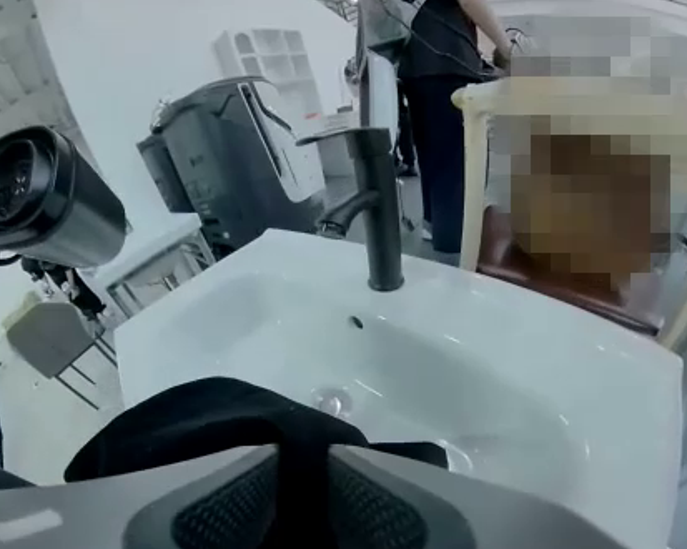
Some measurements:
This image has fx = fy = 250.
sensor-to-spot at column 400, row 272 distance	32.5 centimeters.
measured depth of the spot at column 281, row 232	58.1 centimeters.
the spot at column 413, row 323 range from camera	28.4 centimeters.
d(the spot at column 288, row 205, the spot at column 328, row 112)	222.1 centimeters.
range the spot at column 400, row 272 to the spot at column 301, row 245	23.8 centimeters.
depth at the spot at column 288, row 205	164.1 centimeters.
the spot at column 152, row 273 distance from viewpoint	94.3 centimeters.
